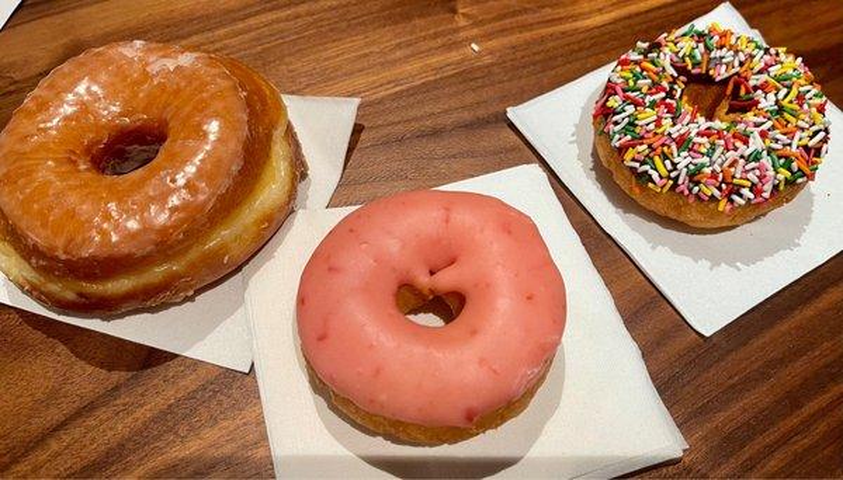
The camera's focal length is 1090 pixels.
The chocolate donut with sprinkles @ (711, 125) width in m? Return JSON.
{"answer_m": 0.083}

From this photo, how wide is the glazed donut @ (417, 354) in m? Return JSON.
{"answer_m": 0.083}

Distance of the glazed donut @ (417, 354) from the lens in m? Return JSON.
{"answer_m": 0.328}

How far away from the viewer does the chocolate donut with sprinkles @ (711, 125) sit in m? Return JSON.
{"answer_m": 0.387}

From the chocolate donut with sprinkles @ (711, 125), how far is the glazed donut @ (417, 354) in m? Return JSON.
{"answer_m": 0.141}

